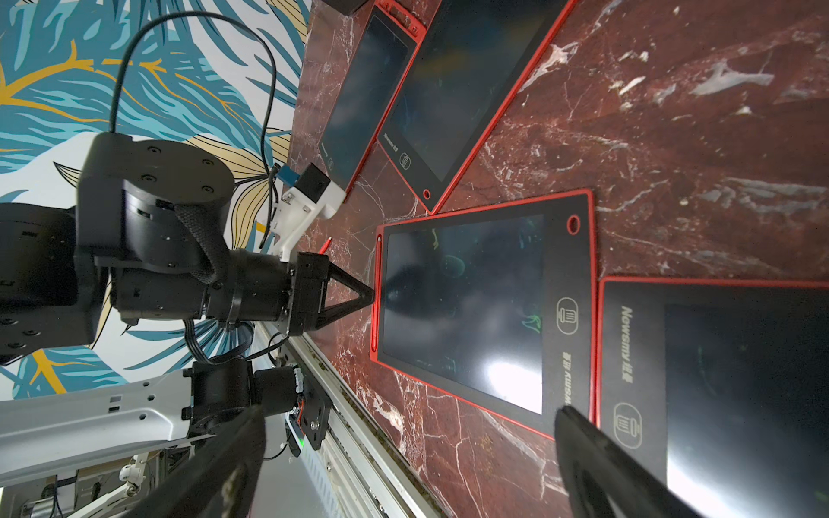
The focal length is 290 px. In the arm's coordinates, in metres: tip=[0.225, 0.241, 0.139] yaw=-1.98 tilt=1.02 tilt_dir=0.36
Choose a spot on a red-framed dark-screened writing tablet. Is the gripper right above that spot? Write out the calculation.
Red-framed dark-screened writing tablet: pixel (482, 317)
Where the gripper would land: (563, 374)
Error right in the picture ≈ -0.056 m
Error up in the picture ≈ 0.032 m
Picture right, in the arm's axes = (cos(yaw), sin(yaw)) = (cos(-1.98), sin(-1.98)) = (-0.398, -0.917)
Picture up, in the arm's axes = (-sin(yaw), cos(yaw)) = (0.917, -0.398)
Move = error right × picture right + error up × picture up = -0.056 × (-0.398, -0.917) + 0.032 × (0.917, -0.398) = (0.052, 0.039) m
Goal = tip + move = (0.225, 0.241) + (0.052, 0.039) = (0.277, 0.280) m
Length of the move = √(0.052² + 0.039²) = 0.065 m
Lined up (within 0.02 m)? 0.065 ≥ 0.02, so no
